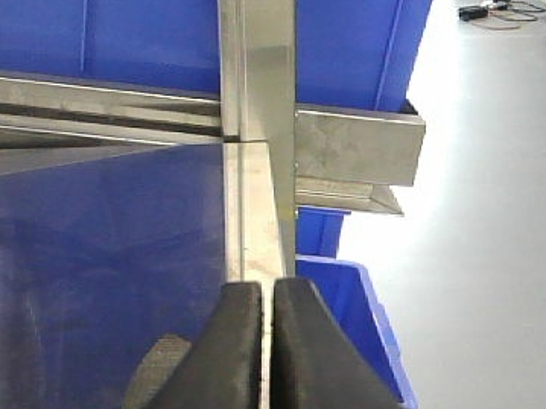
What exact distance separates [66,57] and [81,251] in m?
0.289

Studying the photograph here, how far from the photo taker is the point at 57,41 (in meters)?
0.696

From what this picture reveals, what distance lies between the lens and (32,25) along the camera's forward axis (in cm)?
68.8

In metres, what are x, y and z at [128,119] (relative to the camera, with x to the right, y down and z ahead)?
(-0.133, -0.079, 0.685)

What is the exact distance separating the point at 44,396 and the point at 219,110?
0.367m

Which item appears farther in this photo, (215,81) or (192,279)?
(215,81)

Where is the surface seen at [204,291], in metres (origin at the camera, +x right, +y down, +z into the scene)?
(-0.040, 0.050, 0.441)

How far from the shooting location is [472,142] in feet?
9.489

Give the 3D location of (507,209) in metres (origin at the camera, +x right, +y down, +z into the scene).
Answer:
(0.740, 0.013, 2.389)

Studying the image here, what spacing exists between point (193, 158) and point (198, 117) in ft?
0.245

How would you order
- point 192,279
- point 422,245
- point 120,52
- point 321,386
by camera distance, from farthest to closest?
point 422,245
point 120,52
point 192,279
point 321,386

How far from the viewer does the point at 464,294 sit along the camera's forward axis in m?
1.963

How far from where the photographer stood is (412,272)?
205.1 cm

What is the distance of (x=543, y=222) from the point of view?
230.7 centimetres

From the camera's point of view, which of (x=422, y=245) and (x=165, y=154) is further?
(x=422, y=245)

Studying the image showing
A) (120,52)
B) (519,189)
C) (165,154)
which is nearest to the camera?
(165,154)

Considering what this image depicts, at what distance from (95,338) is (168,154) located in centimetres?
25.2

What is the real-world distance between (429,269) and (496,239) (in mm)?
286

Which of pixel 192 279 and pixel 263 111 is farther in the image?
pixel 263 111

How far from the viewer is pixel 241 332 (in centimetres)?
9.8

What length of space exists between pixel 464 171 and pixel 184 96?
2.110 m

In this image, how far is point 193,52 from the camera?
27.84 inches

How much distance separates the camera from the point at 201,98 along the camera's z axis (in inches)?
26.80
